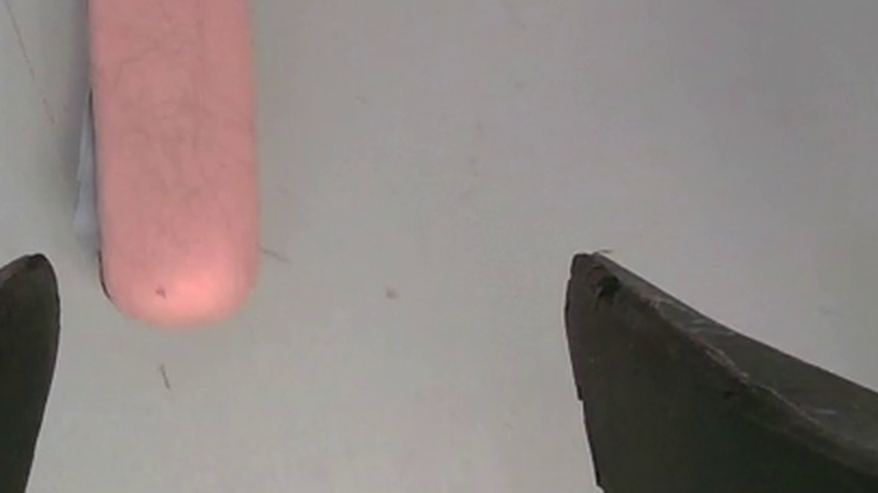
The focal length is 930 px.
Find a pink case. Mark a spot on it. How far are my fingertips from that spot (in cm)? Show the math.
Where the fingertips would meet: pixel (311, 276), depth: about 14.9 cm
Pink case: pixel (173, 145), depth: about 35.0 cm
Ahead = object depth - fingertip depth = 35.0 - 14.9 = 20.1 cm
Right of the fingertips: about -5.4 cm
Down from the fingertips: about -2.5 cm
Straight-line distance = sqrt(ahead^2 + right^2 + down^2) = sqrt(20.1^2 + (-5.4)^2 + (-2.5)^2) = 21.0 cm
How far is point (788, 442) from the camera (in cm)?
7.9
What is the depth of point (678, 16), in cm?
46.3
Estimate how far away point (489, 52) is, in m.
0.432
